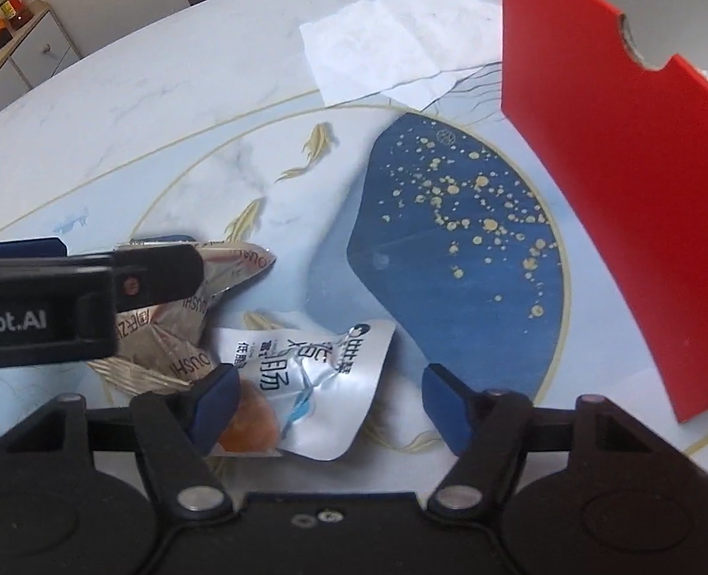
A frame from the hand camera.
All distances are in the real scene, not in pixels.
measured distance the spot at pixel (513, 36) to the spot at pixel (525, 63): 0.6in
viewer distance to the spot at pixel (631, 263): 6.4in
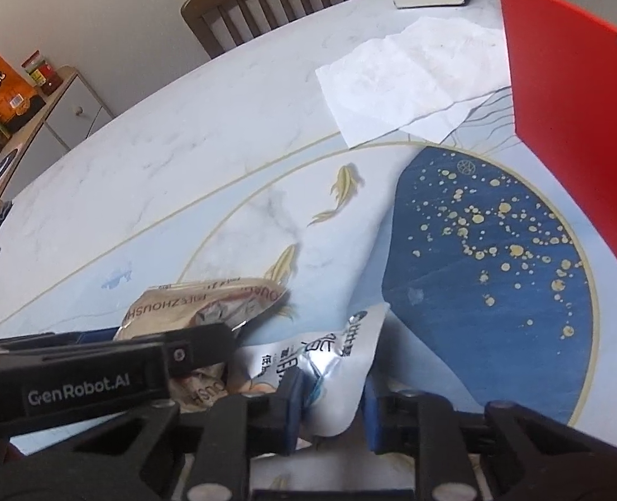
measured distance the spot at pixel (316, 356) to the spot at pixel (338, 8): 19.3in
viewer distance to the spot at pixel (431, 27): 13.9in
